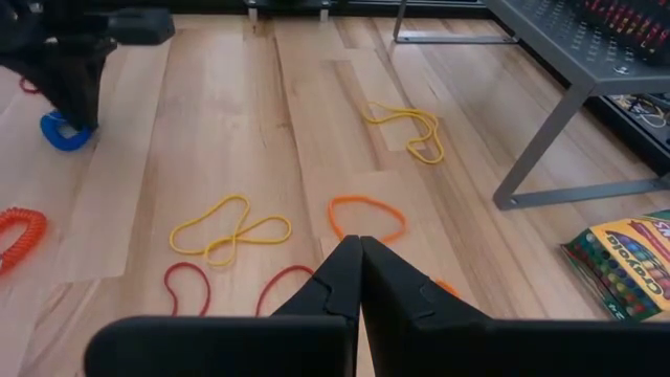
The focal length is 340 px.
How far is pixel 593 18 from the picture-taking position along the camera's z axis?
255 mm

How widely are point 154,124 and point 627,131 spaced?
0.53 meters

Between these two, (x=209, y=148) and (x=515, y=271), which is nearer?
(x=515, y=271)

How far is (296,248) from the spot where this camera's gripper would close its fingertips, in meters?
0.16

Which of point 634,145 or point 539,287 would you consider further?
point 634,145

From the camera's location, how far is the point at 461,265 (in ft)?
0.89

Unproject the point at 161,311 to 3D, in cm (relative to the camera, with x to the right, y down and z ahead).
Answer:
(-11.3, 8.1, 22.5)

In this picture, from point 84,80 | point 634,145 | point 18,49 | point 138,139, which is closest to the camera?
point 18,49

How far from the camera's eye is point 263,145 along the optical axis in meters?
0.34

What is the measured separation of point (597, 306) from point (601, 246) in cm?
4.6

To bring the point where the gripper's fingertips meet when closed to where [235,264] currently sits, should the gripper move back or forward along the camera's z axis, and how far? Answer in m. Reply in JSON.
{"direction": "forward", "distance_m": 0.142}

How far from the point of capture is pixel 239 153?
32.4cm

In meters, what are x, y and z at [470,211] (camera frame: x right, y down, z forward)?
(0.126, 0.019, 0.308)

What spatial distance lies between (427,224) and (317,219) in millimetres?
95

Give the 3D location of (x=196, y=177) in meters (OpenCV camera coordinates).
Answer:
(-0.120, -0.012, 0.300)

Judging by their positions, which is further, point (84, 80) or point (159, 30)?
point (84, 80)

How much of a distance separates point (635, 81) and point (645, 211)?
0.612 feet

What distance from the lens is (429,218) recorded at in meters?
0.30

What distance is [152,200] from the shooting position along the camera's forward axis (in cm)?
28.0

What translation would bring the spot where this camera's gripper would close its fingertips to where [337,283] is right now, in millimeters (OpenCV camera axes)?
(-9, 1, -38)

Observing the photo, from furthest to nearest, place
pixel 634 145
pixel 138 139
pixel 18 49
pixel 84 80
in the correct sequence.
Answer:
pixel 634 145 → pixel 138 139 → pixel 84 80 → pixel 18 49

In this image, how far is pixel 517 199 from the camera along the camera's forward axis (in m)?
0.32

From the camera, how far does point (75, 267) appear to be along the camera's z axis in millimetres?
238

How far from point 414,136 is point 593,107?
0.26m

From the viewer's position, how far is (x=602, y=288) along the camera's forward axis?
0.27 m

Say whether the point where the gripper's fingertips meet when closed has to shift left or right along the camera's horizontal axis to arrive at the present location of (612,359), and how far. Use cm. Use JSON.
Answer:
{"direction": "right", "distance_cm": 1.9}

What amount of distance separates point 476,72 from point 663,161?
232 millimetres
